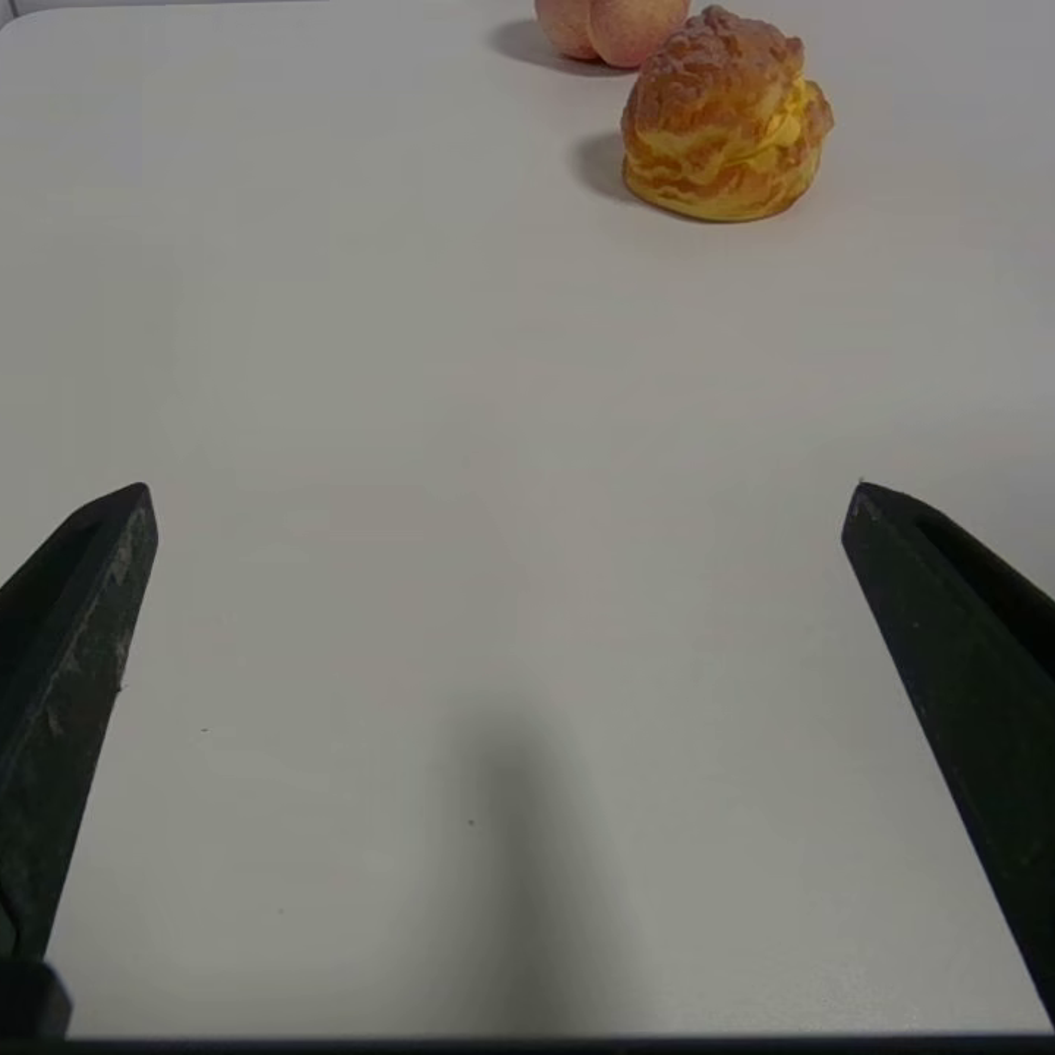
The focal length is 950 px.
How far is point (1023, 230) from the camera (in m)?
0.342
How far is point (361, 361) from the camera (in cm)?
29.8
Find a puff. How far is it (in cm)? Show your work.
Location: (726, 122)
Edge pixels: (633, 88), (819, 150)
Size in the image = sqrt((819 - 633)^2 + (150 - 88)^2) = 196 px
Actual size ≈ 7.0 cm
Distance = focal length * actual size / size in the image = 950 * 7.0 / 196 = 33.9 cm
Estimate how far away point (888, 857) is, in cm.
18.1
